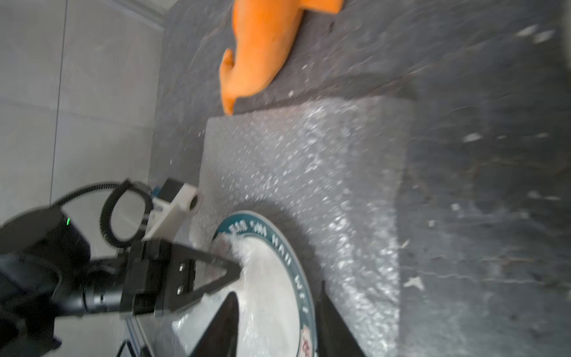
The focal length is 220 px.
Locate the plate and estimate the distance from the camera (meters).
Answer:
[296,275], 0.194 meters

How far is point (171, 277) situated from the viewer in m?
0.233

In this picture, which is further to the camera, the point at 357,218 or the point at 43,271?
the point at 43,271

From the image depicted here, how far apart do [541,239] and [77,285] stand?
360 mm

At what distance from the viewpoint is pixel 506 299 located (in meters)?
0.116

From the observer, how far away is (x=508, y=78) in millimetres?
119

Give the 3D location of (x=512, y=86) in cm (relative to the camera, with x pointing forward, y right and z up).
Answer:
(11.8, 12.0, 4.5)

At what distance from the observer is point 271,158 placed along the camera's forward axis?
0.243 metres

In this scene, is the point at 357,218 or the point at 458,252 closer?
the point at 458,252

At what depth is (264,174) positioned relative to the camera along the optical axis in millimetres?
249

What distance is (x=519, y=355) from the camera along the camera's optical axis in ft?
0.368

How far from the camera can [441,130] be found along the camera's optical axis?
13.8cm

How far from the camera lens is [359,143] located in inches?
6.86

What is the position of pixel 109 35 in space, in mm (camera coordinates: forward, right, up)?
(540, -437, 333)

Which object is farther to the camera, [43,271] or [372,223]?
[43,271]

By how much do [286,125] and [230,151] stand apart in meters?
0.105

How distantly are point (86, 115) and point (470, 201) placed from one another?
0.740m

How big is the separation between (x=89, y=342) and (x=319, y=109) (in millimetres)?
864
